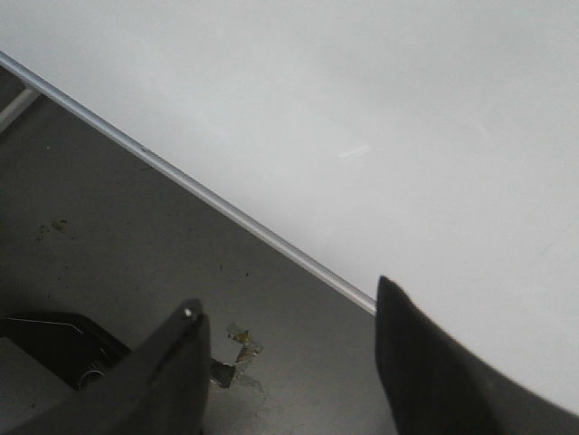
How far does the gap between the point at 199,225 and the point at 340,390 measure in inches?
20.23

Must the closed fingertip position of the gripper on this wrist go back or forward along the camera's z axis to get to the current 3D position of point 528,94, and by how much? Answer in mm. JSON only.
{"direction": "forward", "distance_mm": 164}

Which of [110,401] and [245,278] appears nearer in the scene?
[110,401]

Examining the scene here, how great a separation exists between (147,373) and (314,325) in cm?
101.7

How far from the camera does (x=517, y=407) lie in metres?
0.07

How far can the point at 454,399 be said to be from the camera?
6.8cm

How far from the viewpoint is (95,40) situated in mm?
420

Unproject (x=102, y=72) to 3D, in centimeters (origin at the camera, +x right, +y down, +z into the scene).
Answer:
(-17.9, -13.1, 43.8)

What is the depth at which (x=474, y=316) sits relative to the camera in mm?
394

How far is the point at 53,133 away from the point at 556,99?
117.4cm

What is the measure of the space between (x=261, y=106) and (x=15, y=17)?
11.14 inches

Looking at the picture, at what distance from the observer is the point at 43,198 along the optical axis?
1103mm

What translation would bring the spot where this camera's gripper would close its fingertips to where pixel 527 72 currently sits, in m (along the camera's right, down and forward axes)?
(0.144, -0.113, 0.157)

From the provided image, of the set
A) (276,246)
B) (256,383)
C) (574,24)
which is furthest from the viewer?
(256,383)

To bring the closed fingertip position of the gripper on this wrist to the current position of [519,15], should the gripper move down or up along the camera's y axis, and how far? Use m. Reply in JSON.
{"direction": "up", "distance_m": 0.143}

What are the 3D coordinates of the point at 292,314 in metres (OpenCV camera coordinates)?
(0.014, 0.255, 1.064)

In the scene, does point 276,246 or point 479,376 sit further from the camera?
point 276,246

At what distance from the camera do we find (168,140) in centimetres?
44.7

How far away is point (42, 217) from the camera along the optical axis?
1.09 meters

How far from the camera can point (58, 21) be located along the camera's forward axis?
0.43m

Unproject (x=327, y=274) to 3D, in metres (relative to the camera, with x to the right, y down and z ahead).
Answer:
(0.041, 0.067, 0.445)

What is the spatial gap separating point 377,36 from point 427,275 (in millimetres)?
206

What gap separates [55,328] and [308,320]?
0.54 meters

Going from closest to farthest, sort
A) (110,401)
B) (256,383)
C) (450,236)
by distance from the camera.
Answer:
(110,401)
(450,236)
(256,383)

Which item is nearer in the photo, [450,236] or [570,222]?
[570,222]

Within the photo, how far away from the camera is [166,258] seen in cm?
108.4

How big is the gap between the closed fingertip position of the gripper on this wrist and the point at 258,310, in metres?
0.97
